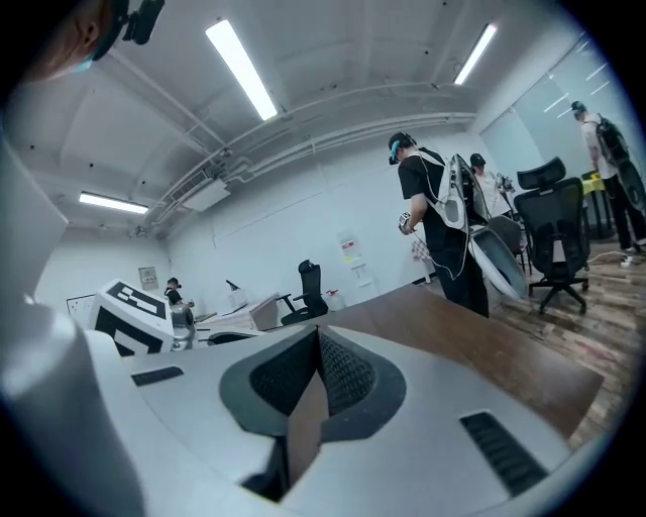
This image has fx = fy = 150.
Input: At what distance from the camera does pixel [435, 192] appear (metres)? A rough figure will do.
Output: Approximately 0.7 metres.
Input: At what distance from the camera does pixel [260, 125] appear (metres)? A rough figure will do.
Output: Close to 1.5 metres.
Input: Out of pixel [346, 196] and pixel [424, 214], which is closer in?
Output: Pixel [424, 214] is closest.
Input: Based on this photo, what's the distance between pixel [424, 214] and pixel [221, 143] (metres)? A rough figure will do.
Output: ~3.2 metres
Input: Depth of pixel [430, 130] from the viewer (metres)? A rough figure will do.
Output: Pixel [430, 130] sits about 2.3 metres away.
